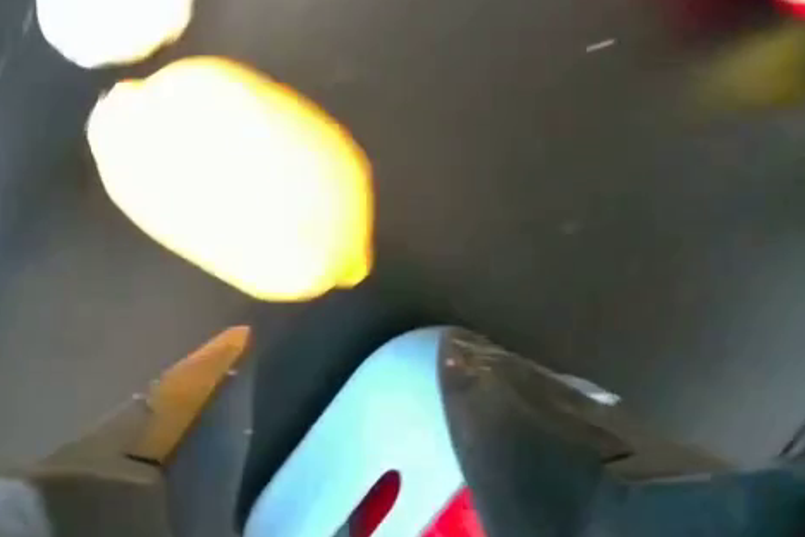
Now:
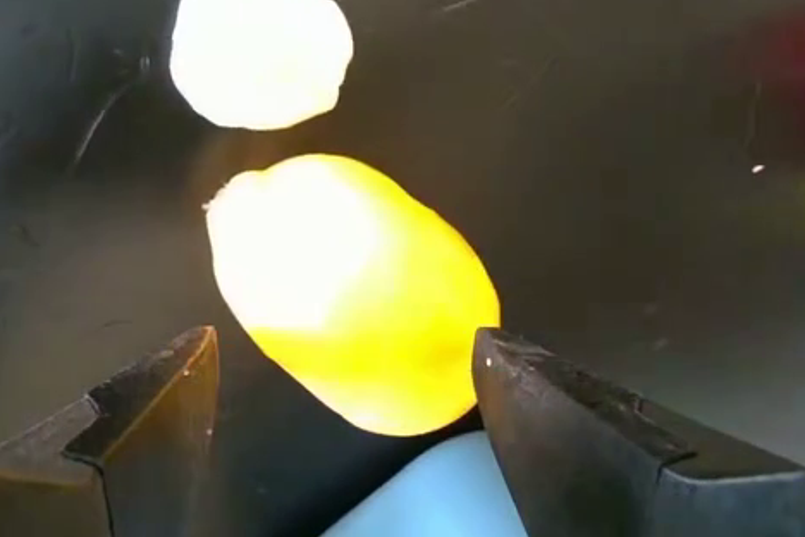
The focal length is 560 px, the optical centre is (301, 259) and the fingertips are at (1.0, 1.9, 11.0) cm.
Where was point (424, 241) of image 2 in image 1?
[282, 117]
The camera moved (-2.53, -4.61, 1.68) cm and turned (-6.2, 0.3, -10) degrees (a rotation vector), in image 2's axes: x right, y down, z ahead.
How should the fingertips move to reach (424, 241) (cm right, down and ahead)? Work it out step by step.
Same point in image 1: (282, 117)
Lens distortion: small
Without the rotation = (282, 117) rotated by (6.2, -0.3, 10) degrees = (310, 49)
Shift in y = 49 - 241 = -192 px
Pixels from centre = 49 - 259 = -210 px
Depth = (focal length × move down - pixels from centre × move ahead) / shift = (560 × (-4.61) - (-210) × 1.68) / (-192) = (-2581.6 - (-352.8)) / (-192) = -2228.8 / (-192) = 11.6 cm
Right of the camera = (x - centre x) × depth / focal length = (424 - 301) × 11.6 / 560 = 2.5 cm
Down from the camera = (y - centre y) × depth / focal length = (241 - 259) × 11.6 / 560 = -0.4 cm
Offset = (right, down, depth) - fingertips = (2.5, -0.4, 11.6) - (1.0, 1.9, 11.0) = (1.5, -2.3, 0.6) cm
Between the fingers? no
